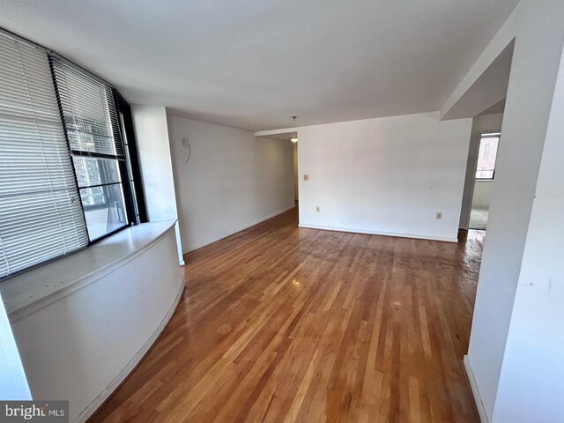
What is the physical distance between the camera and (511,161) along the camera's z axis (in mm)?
1121

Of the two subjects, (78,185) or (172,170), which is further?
(172,170)

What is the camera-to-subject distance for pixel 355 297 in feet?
8.05

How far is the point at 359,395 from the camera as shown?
140 cm

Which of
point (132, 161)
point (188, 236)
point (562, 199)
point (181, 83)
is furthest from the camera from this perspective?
point (188, 236)

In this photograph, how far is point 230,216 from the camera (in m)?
4.88

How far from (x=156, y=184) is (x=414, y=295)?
3.57 m

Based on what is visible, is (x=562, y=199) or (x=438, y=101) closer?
(x=562, y=199)

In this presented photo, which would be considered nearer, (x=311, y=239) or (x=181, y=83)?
(x=181, y=83)

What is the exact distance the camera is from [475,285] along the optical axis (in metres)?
2.63

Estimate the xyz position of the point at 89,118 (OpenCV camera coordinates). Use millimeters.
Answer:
(-1748, -844, 2027)

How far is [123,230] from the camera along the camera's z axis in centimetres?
240

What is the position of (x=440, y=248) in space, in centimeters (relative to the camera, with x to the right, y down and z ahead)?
(268, 62, 378)

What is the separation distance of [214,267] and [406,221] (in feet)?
11.8

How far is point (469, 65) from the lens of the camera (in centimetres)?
198

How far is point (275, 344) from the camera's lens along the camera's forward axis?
6.00 ft

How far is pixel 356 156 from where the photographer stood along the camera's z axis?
177 inches

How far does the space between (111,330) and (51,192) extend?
103 centimetres

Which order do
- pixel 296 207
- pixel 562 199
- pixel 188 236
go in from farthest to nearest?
1. pixel 296 207
2. pixel 188 236
3. pixel 562 199

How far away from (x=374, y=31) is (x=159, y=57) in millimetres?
1560

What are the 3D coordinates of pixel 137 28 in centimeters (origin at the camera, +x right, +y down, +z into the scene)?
(-88, -111, 135)

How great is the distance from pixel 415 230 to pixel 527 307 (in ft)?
11.9

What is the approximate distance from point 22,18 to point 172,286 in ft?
7.10
